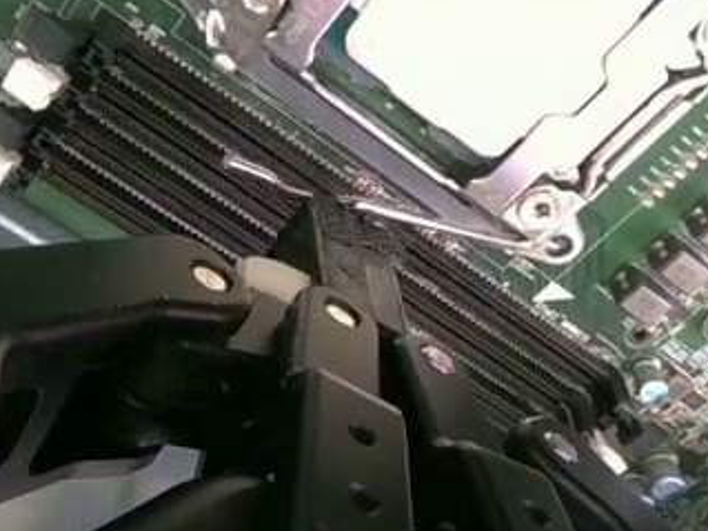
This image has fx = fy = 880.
(1) So how far is point column 642, row 74 from the lever near column 456, row 229? Use a full sentence.
Solution: Measured in 3D, the distance from point column 642, row 74 to the lever near column 456, row 229 is 0.047m.
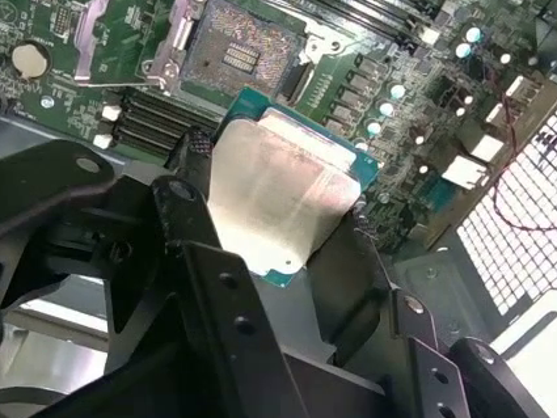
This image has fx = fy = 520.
(2) So how far is point column 320, row 201 from point column 463, row 24? Use a full sentence.
Solution: Measured in 3D, the distance from point column 320, row 201 to point column 463, row 24 is 0.208m.
